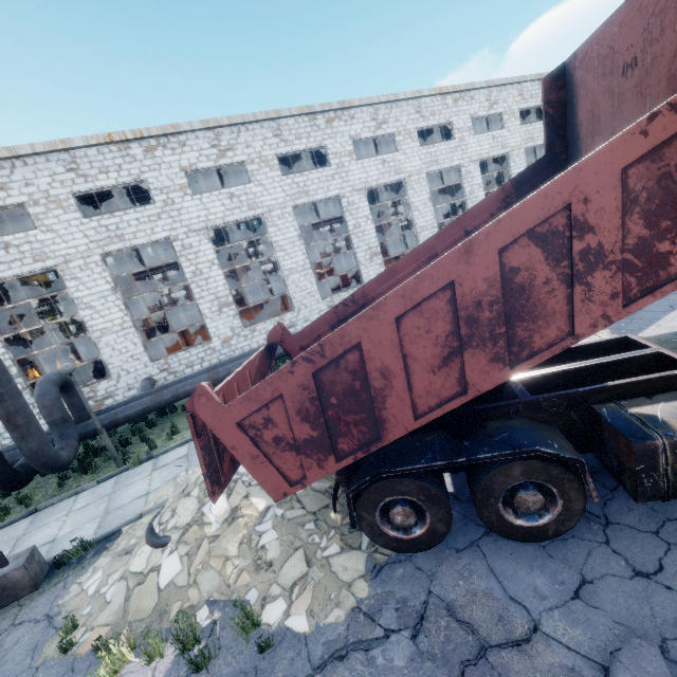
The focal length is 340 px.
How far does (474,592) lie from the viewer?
399 cm

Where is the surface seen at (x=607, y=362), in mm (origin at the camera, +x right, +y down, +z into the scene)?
(3772, 333, 4742)

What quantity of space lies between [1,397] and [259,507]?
729 cm

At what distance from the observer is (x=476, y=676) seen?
331 cm

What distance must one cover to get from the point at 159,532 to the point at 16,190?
15020 mm

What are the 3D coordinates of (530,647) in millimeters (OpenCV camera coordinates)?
(1923, 3099, 3391)

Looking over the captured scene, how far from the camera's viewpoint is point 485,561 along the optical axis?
14.1ft

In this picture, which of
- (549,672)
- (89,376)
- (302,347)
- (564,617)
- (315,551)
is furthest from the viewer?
(89,376)

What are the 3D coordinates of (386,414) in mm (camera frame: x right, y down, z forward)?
(552, 867, 3879)

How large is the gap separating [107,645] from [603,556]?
6.45 metres

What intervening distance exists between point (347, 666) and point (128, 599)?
3681 mm

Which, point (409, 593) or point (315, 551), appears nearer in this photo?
point (409, 593)

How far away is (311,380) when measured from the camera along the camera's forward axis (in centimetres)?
390

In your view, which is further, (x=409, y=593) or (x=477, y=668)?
(x=409, y=593)

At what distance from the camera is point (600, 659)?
3.13m

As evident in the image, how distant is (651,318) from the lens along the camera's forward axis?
9.20 m

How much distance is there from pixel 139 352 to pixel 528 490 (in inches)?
636

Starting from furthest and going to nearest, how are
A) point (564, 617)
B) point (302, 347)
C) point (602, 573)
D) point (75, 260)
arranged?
point (75, 260) → point (302, 347) → point (602, 573) → point (564, 617)

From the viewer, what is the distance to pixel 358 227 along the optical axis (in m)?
19.3

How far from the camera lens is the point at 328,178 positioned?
18250mm

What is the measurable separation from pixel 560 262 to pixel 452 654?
4.08 meters

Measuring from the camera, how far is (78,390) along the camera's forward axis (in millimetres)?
9586

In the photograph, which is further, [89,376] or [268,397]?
[89,376]
